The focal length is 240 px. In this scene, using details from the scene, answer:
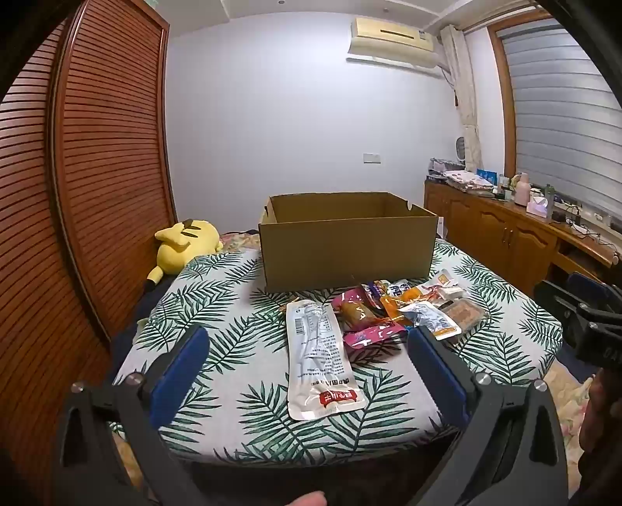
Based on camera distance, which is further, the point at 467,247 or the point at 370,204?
the point at 467,247

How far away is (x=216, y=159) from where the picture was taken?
188.5cm

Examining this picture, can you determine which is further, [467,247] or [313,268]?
[467,247]

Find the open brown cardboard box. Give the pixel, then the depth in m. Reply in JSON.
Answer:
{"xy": [345, 249], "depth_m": 0.377}

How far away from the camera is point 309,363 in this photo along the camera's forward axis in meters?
0.239

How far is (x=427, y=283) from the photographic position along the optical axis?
369mm

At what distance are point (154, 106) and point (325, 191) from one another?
160.6cm

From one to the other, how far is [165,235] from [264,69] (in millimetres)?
1701

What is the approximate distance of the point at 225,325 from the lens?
0.324 metres

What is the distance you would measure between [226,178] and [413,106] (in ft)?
6.323

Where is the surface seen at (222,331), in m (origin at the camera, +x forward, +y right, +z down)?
(0.311, -0.123, 0.103)

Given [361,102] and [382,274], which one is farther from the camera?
[361,102]

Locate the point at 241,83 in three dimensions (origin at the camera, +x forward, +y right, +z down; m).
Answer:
(1.612, -0.594, -1.521)

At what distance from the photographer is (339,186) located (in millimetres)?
2118

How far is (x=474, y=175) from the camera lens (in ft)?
5.282

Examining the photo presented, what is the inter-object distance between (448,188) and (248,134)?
1803 millimetres

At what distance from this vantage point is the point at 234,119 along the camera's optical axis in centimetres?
175.2

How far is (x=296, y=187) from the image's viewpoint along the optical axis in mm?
2083
